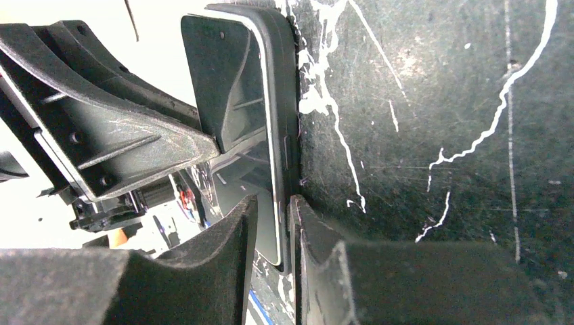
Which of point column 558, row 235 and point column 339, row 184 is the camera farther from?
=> point column 339, row 184
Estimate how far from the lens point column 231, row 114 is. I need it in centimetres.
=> approximately 15.3 centimeters
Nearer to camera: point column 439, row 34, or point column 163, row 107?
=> point column 439, row 34
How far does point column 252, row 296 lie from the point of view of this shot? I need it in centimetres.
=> approximately 32.9 centimeters
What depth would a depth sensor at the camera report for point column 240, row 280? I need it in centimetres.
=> approximately 10.9 centimeters
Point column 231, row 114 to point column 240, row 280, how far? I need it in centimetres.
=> approximately 8.3 centimeters
